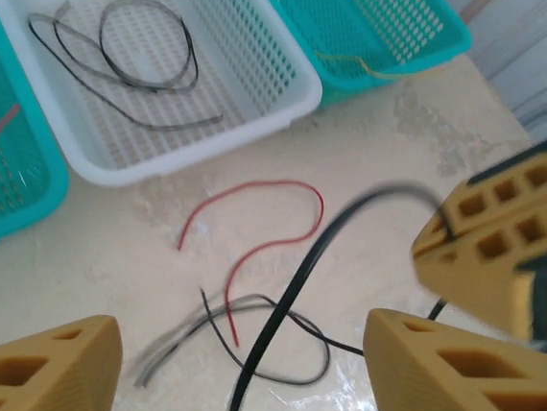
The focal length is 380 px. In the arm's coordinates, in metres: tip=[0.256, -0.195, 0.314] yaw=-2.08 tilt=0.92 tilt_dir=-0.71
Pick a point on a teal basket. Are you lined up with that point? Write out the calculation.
Teal basket: pixel (16, 183)
Spot straight below the gripper: (158, 354)
Offset right in the image ≈ -0.159 m
Offset up in the image ≈ 0.156 m
Image right, in the arm's axes = (cos(yaw), sin(yaw)) = (cos(-2.08), sin(-2.08)) = (-0.487, -0.873)
Image up, in the arm's axes = (-sin(yaw), cos(yaw)) = (0.873, -0.487)
Move = offset right × image right + offset up × image up = -0.159 × (-0.487, -0.873) + 0.156 × (0.873, -0.487) = (0.214, 0.063) m
Goal = tip + move = (0.256, -0.195) + (0.214, 0.063) = (0.470, -0.132) m
Distance to move = √(0.214² + 0.063²) = 0.223 m
Lined up (within 0.02 m)? 0.223 ≥ 0.02, so no
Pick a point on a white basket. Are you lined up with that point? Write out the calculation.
White basket: pixel (257, 83)
Spot straight below the gripper: (158, 354)
Offset right in the image ≈ 0.087 m
Offset up in the image ≈ 0.305 m
Image right, in the arm's axes = (cos(yaw), sin(yaw)) = (cos(-2.08), sin(-2.08)) = (-0.487, -0.873)
Image up, in the arm's axes = (-sin(yaw), cos(yaw)) = (0.873, -0.487)
Move = offset right × image right + offset up × image up = 0.087 × (-0.487, -0.873) + 0.305 × (0.873, -0.487) = (0.224, -0.224) m
Goal = tip + move = (0.256, -0.195) + (0.224, -0.224) = (0.480, -0.419) m
Distance to move = √(0.224² + (-0.224)²) = 0.317 m
Lined up (within 0.02 m)? 0.317 ≥ 0.02, so no
